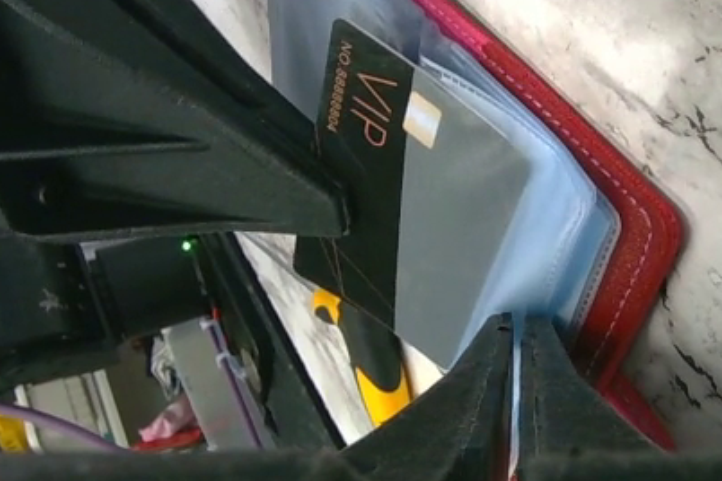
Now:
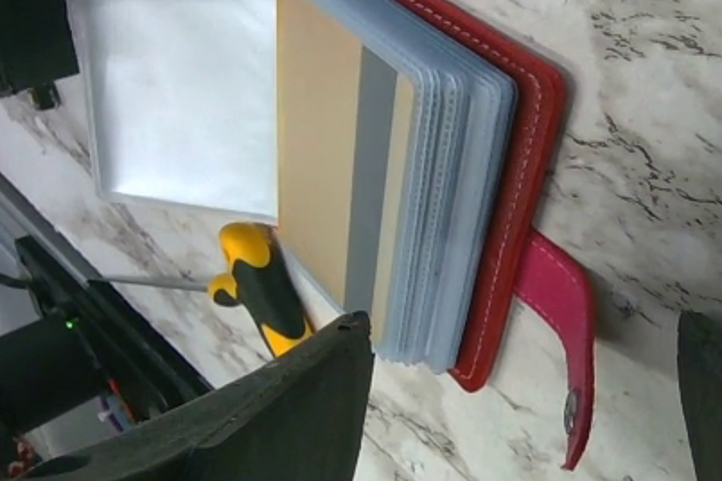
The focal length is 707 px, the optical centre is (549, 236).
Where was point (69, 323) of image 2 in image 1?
[186, 244]
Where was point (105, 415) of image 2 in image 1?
[203, 332]
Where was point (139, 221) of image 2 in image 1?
hidden
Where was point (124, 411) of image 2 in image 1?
[220, 338]
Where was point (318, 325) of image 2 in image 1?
[415, 381]
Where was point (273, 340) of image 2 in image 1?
[365, 387]
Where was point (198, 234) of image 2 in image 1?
hidden
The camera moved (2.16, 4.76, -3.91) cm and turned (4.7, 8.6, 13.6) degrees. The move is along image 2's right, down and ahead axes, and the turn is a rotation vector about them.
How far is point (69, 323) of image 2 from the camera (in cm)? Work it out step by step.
Match in image 1: (186, 244)
Lens distortion: too large to triangulate
Depth ≈ 44.8 cm
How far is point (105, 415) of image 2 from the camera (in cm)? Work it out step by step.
Match in image 1: (203, 332)
Lens distortion: too large to triangulate
Depth ≈ 49.6 cm
